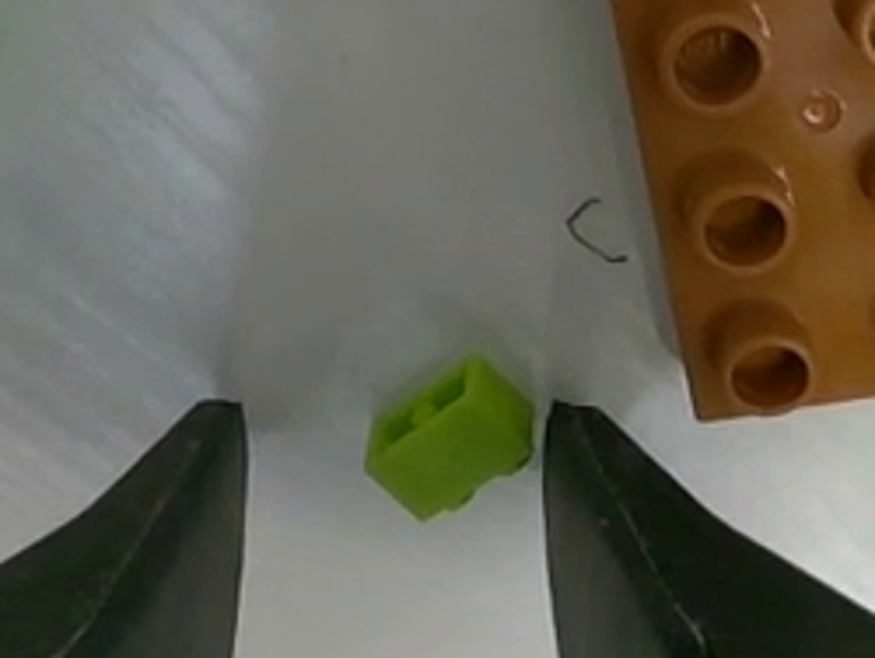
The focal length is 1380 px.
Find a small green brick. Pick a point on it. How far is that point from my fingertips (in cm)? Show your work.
Where the fingertips would meet: at (391, 427), depth: about 14.9 cm
Small green brick: at (456, 435), depth: about 14.6 cm
Forward = object depth - fingertip depth = 14.6 - 14.9 = -0.3 cm
Right of the fingertips: about 0.7 cm
Down from the fingertips: about 0.1 cm
Straight-line distance = sqrt(forward^2 + right^2 + down^2) = sqrt((-0.3)^2 + 0.7^2 + 0.1^2) = 0.8 cm
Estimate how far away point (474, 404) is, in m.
0.14
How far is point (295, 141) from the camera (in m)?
0.14
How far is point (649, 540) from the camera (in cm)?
10.1
